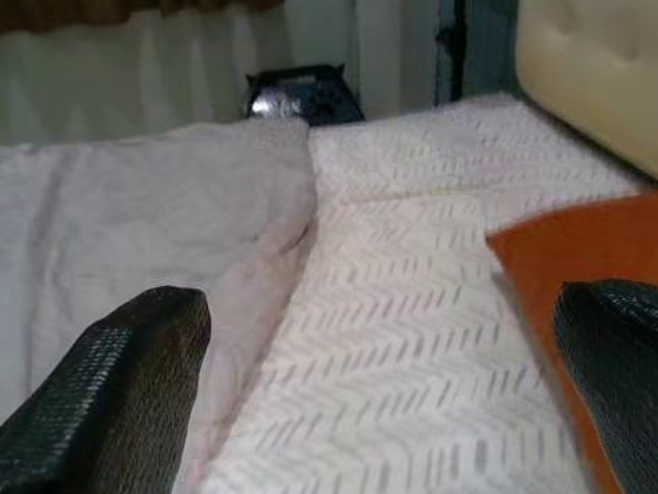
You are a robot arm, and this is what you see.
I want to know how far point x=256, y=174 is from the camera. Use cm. Roughly 86.3cm from the viewpoint.
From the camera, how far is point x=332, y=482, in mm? Approximately 438mm.
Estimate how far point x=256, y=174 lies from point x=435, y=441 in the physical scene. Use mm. Looks like 528mm.
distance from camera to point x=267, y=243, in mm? 672mm from the camera.
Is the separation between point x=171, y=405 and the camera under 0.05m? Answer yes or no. no
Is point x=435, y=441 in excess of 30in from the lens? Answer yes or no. no
